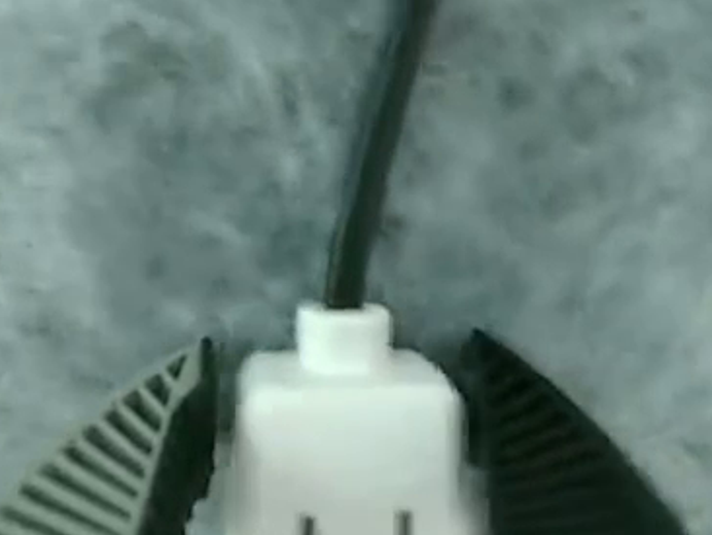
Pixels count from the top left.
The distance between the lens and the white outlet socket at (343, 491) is 0.106 m.
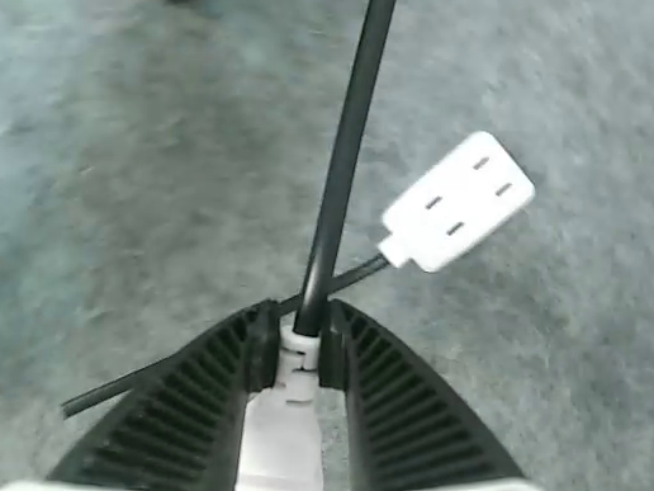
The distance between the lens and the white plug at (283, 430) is 0.134 m.
